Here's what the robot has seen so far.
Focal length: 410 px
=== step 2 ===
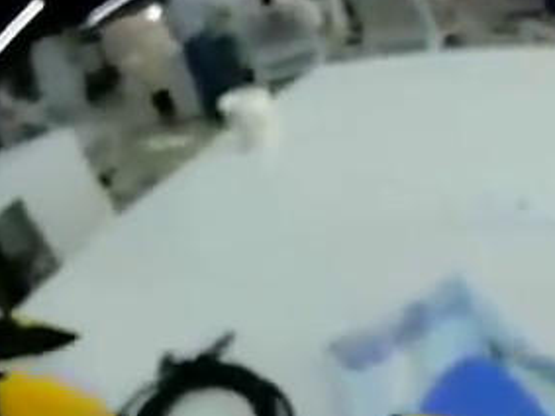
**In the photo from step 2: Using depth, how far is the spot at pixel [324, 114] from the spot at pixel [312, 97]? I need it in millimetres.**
131 millimetres

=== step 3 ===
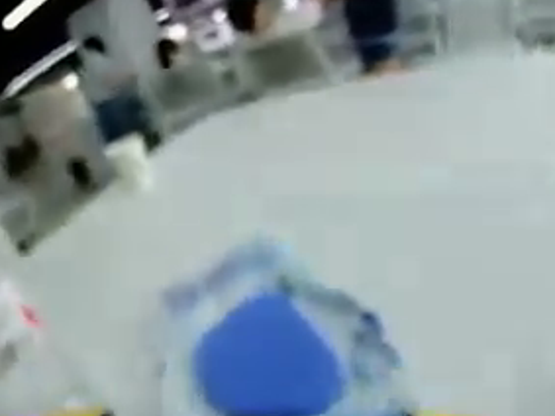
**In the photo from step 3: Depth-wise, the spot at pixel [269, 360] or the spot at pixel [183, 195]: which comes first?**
The spot at pixel [269, 360]

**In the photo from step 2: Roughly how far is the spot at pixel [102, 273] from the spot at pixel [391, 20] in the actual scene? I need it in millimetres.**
1981 millimetres

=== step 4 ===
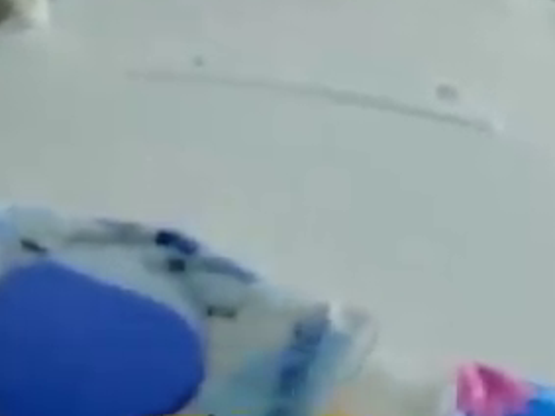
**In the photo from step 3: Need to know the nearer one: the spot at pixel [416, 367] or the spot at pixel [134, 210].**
The spot at pixel [416, 367]

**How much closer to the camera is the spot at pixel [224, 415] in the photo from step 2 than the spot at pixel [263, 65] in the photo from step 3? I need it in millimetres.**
1956 millimetres

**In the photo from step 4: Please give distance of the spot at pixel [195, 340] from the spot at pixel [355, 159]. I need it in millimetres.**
138 millimetres

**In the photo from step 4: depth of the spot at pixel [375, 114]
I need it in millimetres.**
261 millimetres

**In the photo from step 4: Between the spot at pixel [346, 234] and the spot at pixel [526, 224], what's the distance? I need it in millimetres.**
99 millimetres

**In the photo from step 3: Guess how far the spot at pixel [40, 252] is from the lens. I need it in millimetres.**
586 millimetres

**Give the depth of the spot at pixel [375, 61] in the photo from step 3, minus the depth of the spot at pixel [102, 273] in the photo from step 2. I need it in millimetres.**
1955 millimetres

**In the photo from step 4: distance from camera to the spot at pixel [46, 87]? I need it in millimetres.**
329 millimetres

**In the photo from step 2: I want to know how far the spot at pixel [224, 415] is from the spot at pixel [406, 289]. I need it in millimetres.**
153 millimetres

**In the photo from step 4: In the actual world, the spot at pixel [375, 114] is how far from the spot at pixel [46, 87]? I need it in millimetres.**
287 millimetres

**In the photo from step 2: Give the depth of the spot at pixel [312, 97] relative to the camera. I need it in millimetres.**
784 millimetres

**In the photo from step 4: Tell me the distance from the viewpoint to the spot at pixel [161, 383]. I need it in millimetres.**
123 millimetres

